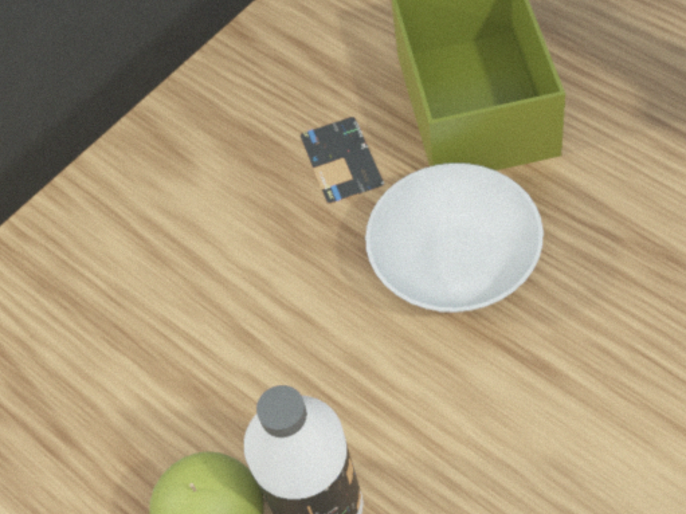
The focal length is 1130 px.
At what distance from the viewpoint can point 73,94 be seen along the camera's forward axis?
140.7 cm

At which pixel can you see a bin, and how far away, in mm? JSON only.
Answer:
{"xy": [477, 69], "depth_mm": 1050}

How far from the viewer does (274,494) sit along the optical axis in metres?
0.743

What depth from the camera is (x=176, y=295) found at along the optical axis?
0.959 metres

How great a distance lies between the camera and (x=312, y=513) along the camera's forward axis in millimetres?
764

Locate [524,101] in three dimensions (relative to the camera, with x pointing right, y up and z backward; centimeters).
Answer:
(14.9, 12.8, -91.9)

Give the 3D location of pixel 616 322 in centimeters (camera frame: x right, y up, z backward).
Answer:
(21.9, -5.3, -89.5)

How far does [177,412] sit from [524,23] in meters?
0.456

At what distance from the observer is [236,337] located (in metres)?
0.930

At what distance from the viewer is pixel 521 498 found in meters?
0.828

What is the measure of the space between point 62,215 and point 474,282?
378 mm

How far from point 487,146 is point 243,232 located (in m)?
0.225

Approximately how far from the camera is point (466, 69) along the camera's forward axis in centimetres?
105.2

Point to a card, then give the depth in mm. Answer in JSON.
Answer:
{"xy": [341, 160], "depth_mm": 1015}

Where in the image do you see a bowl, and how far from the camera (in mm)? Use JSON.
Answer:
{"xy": [454, 238], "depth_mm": 951}

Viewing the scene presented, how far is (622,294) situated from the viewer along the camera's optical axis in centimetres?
90.8
